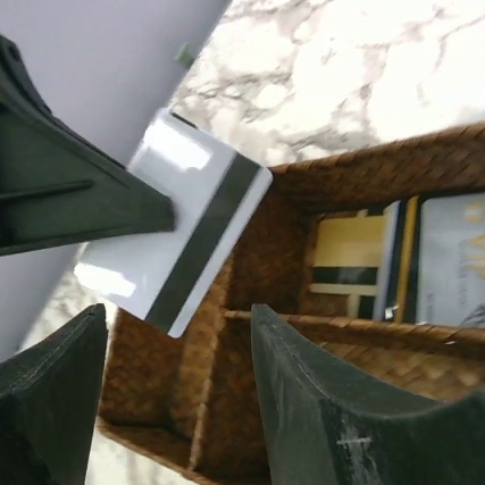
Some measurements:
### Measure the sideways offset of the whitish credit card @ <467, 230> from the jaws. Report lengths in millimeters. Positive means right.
+160

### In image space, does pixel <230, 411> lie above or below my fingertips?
below

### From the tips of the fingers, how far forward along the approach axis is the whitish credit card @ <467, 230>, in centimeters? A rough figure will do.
9

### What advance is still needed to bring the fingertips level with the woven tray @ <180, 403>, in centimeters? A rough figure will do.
7

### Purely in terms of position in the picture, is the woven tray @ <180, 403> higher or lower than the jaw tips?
lower

